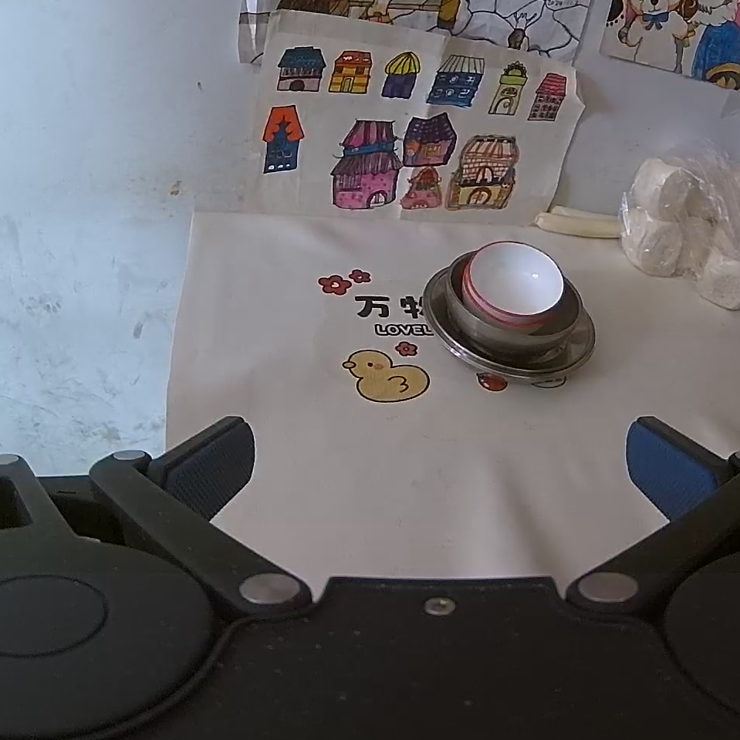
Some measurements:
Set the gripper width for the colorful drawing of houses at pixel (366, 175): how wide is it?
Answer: 74 millimetres.
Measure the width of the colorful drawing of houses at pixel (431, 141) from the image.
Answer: 59 millimetres.
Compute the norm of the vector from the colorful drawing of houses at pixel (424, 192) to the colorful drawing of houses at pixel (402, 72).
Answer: 152 millimetres.
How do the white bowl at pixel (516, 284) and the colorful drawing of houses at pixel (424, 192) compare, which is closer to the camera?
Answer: The white bowl.
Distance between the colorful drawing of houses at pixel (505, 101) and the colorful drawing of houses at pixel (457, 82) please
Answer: 65 millimetres.
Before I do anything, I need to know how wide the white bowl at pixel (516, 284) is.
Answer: 86 millimetres.
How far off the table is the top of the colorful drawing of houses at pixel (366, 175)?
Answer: 112 millimetres.
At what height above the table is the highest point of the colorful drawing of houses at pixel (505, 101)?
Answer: 195 millimetres.
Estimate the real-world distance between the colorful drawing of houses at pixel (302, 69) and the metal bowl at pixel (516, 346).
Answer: 349 millimetres.
